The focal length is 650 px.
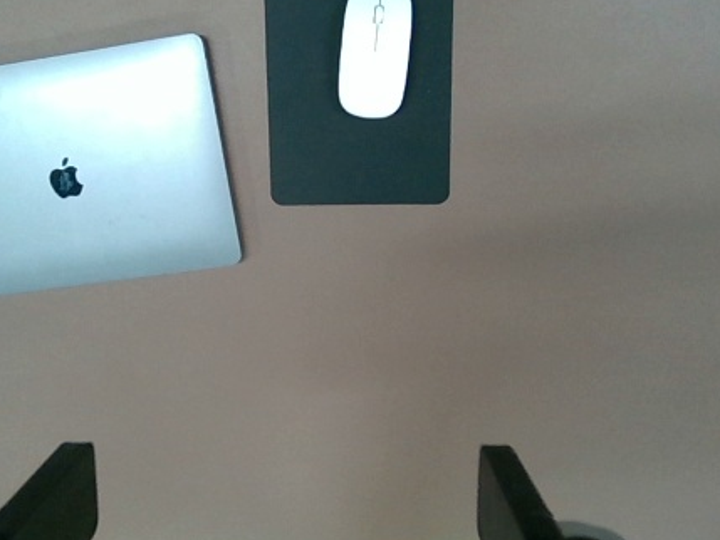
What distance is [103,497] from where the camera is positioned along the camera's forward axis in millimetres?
686

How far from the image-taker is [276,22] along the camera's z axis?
55.6cm

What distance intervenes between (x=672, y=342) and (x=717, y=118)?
21.3 cm

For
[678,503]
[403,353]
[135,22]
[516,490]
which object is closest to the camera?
[516,490]

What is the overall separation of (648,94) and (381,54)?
23.9 cm

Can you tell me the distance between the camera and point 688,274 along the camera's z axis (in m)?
0.621

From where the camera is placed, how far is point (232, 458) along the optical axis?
673mm

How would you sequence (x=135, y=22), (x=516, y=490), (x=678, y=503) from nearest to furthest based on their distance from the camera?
(x=516, y=490)
(x=135, y=22)
(x=678, y=503)

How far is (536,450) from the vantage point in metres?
0.671

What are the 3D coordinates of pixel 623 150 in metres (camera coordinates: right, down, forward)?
(0.236, -0.108, 0.588)

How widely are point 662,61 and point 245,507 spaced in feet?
1.932

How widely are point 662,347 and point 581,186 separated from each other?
18.0cm

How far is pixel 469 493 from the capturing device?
2.248ft

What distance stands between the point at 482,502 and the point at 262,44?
49.3 cm

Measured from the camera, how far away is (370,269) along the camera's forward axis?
24.34 inches

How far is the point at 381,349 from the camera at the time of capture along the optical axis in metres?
0.641

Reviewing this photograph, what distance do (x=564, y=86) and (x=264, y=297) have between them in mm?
335

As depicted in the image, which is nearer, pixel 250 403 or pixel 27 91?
pixel 27 91

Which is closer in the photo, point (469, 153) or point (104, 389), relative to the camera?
point (469, 153)

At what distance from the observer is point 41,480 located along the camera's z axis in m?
0.129

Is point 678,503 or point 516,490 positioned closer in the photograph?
point 516,490

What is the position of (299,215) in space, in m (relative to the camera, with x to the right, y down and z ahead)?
(-0.057, -0.051, 0.603)

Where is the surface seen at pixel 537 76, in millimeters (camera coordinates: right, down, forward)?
(156, -171, 570)
